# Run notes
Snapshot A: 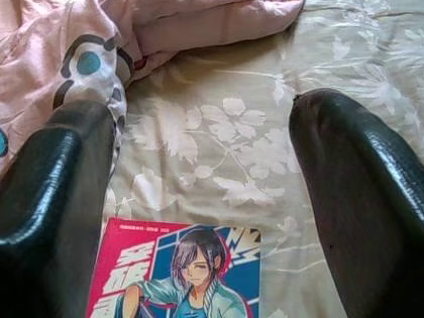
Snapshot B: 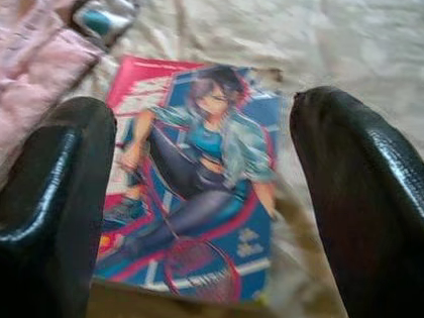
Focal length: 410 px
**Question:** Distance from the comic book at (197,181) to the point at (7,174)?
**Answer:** 237 mm

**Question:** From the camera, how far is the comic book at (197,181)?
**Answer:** 298 mm

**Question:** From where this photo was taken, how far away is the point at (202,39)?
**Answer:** 414 mm

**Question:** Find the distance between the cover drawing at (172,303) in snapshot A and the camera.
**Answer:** 344 mm

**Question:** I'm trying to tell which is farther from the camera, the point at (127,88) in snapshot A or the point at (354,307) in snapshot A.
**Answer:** the point at (127,88) in snapshot A

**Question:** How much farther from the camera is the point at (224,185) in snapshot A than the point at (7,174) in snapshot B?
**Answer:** 365 mm

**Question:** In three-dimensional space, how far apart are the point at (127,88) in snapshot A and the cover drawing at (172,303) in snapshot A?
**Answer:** 273 mm

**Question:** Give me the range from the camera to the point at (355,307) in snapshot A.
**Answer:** 77 mm

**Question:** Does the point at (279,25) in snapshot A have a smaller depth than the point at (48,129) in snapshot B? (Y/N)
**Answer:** N

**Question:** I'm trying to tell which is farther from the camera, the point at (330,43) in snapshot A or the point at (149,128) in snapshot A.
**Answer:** the point at (330,43) in snapshot A

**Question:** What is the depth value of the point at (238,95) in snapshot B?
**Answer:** 352 mm

